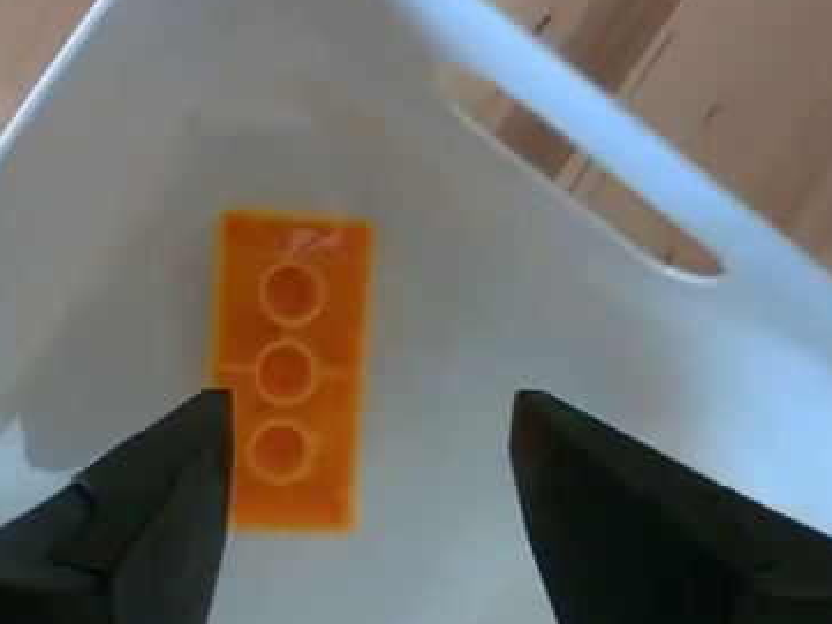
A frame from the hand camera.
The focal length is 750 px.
1. If the jaws kept going straight ahead, would they pass within 0.03 metres of the orange block at (293, 279)?
yes
2. If the jaws kept going straight ahead, would they pass within 0.04 metres of the white tray at (236, 93)?
no
3. Along the gripper's forward direction, how far do the fingertips have left to the white tray at (236, 93)? Report lengths in m. A rough figure will do. Number only.
0.08
